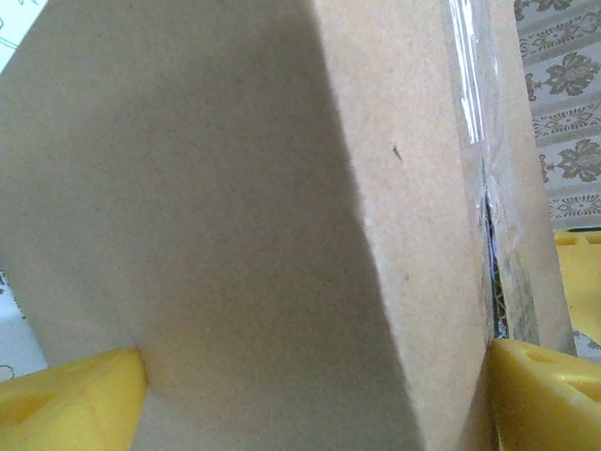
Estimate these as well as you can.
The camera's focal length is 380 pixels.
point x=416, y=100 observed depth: 2.5 in
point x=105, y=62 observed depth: 2.6 in
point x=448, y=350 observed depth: 2.6 in
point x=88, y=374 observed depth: 3.0 in
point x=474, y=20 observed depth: 3.6 in
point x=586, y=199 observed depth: 23.7 in
